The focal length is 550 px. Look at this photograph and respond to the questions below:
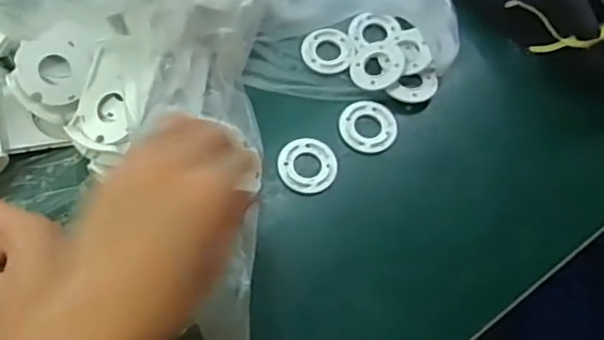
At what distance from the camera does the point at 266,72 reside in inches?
17.63

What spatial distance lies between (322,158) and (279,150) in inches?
1.32

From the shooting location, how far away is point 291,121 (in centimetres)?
43.7

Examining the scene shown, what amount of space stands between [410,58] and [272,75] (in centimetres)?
11.4

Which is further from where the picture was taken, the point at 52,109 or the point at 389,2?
the point at 389,2

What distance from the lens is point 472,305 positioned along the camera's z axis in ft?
1.318

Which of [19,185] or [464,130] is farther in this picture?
[464,130]

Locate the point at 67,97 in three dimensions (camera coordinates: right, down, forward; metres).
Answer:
(-0.178, -0.055, 0.395)

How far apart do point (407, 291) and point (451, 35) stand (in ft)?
0.674

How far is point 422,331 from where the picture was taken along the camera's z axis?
0.392 metres

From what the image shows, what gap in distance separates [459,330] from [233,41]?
10.43 inches

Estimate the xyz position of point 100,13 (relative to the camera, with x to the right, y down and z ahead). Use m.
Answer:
(-0.157, -0.121, 0.400)

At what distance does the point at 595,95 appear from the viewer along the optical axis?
0.446m

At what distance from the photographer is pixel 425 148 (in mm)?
449

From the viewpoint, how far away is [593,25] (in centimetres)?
41.8

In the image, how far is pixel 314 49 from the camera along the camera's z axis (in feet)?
1.516

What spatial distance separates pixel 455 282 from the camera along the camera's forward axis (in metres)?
0.411

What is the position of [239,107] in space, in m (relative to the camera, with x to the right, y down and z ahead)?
(-0.050, -0.049, 0.424)

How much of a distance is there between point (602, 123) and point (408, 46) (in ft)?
0.517

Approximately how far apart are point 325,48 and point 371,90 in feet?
0.196
